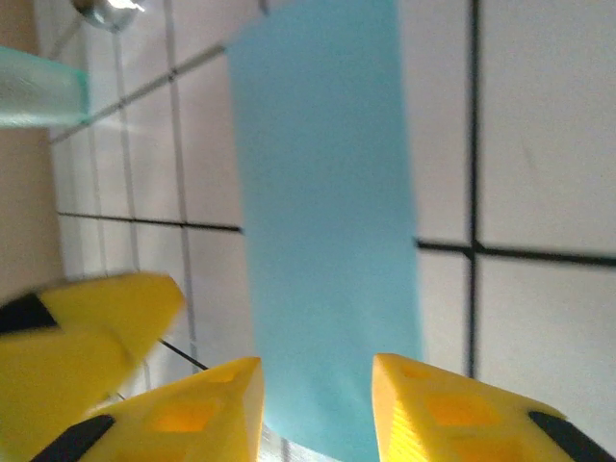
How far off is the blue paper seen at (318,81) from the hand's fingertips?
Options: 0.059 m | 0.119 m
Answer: 0.119 m
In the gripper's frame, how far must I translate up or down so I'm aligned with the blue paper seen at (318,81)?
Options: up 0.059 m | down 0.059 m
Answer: up 0.059 m
